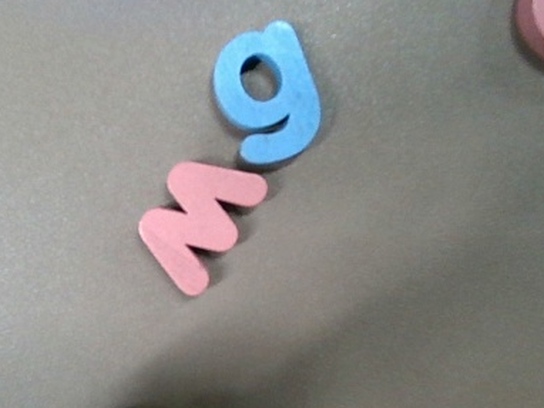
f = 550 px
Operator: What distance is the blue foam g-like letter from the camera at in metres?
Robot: 0.138m.
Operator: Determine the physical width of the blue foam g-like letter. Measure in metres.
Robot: 0.024m.
